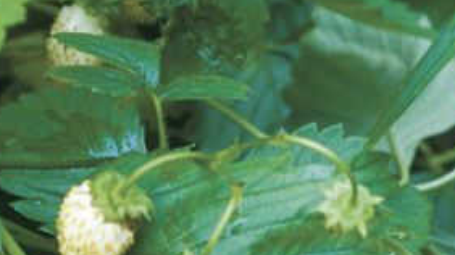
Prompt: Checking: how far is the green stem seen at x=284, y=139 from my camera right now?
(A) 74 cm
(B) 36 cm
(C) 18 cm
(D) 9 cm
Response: B

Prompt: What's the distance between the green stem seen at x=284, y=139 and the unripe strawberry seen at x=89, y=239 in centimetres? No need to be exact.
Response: 3 cm

